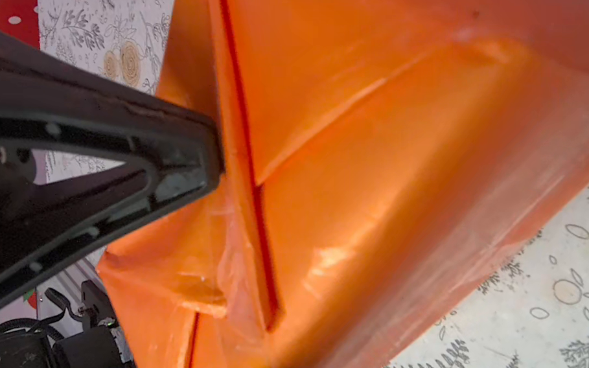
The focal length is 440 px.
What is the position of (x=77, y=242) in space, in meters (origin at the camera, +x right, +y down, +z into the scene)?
(-0.051, 0.013, 0.098)

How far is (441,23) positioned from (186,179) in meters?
0.058

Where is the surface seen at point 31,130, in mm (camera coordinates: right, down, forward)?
(-51, -10, 81)

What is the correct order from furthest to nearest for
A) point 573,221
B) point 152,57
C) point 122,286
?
point 152,57, point 573,221, point 122,286

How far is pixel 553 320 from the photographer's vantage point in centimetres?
18.0

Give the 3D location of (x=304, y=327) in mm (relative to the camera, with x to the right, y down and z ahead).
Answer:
(2, 26, 85)

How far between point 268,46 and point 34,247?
6.6 centimetres

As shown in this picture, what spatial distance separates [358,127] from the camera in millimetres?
72

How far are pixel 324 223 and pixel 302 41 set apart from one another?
3.1 cm

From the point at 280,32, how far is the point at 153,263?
0.070m

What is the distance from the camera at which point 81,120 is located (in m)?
0.081

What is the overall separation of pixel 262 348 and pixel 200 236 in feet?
0.101

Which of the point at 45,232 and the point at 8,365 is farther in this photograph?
the point at 8,365

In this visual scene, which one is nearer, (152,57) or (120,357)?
(152,57)

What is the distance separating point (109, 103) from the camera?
0.086 m

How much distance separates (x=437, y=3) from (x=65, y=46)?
0.519 meters

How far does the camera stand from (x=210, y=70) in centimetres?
9.6

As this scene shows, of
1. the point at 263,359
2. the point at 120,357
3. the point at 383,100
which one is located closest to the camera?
the point at 383,100

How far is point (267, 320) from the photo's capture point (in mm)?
86

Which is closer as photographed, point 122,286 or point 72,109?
point 72,109

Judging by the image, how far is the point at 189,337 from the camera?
0.109 m

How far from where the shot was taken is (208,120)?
0.095m

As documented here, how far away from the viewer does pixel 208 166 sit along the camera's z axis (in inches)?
3.69
